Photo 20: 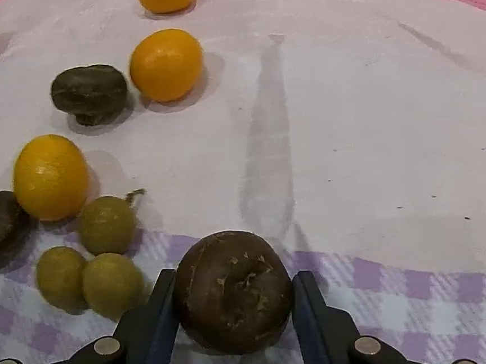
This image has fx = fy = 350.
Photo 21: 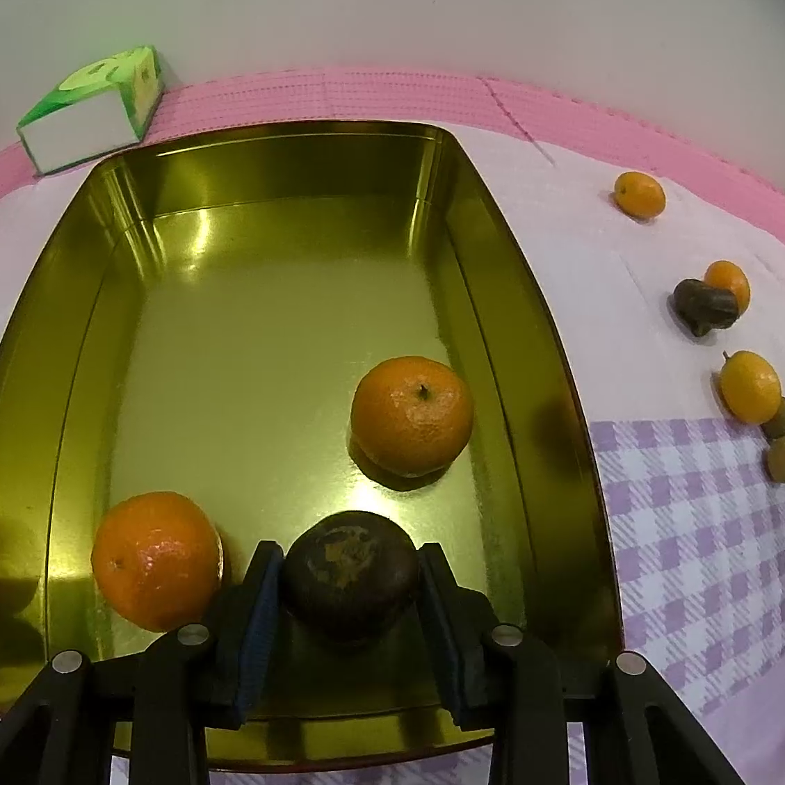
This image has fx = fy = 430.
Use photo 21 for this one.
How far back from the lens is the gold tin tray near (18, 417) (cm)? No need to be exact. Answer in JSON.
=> {"value_cm": 12}
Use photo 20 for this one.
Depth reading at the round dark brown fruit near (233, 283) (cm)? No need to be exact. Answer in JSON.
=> {"value_cm": 10}
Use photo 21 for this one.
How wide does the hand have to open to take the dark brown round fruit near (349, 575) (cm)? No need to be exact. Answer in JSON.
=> {"value_cm": 3}
